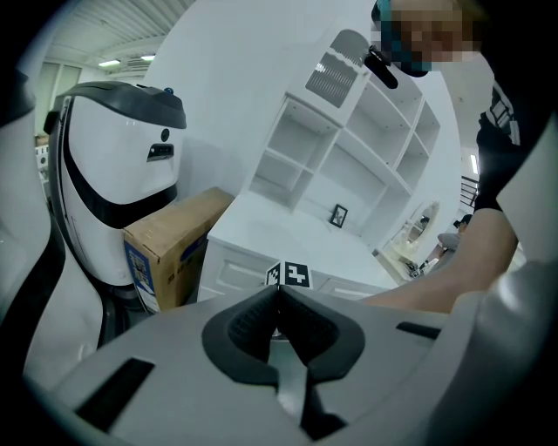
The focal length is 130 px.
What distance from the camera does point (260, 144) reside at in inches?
30.26

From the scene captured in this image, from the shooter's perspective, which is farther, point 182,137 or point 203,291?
point 182,137

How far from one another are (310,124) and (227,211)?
66.7 cm

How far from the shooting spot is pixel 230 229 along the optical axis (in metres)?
0.377

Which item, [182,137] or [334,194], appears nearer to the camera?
[182,137]

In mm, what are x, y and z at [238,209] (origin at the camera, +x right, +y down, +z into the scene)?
(-166, -51, 504)

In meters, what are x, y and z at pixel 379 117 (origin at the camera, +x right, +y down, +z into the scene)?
(0.679, -0.724, 0.628)

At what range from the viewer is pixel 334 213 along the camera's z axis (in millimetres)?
1006

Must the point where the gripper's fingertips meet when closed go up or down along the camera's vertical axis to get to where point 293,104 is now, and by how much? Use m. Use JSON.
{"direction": "up", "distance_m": 0.605}

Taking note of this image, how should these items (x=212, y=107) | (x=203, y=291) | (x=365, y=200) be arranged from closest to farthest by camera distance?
(x=203, y=291), (x=212, y=107), (x=365, y=200)

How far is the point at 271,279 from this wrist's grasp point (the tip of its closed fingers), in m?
0.185

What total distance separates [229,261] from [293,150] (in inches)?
29.94

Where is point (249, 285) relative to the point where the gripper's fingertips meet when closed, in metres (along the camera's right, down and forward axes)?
(-0.115, 0.167, 0.318)

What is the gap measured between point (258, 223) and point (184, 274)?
0.408 m

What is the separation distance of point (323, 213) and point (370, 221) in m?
0.465

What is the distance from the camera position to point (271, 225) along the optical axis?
20.76 inches

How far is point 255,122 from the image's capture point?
70.8 cm

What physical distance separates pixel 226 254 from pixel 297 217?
1.647ft

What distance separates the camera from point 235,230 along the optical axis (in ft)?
1.269

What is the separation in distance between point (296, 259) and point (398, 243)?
5.070ft

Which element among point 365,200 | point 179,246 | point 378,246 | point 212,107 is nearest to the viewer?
point 179,246

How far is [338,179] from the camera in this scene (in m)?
0.910

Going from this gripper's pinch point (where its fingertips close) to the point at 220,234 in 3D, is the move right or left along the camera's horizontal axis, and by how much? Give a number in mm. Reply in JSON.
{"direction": "left", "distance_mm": 171}

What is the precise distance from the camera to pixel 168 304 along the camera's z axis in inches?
16.55

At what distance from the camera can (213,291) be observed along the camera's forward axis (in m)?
0.430

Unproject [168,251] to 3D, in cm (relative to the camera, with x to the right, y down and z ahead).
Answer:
(-31.4, 8.1, 30.2)
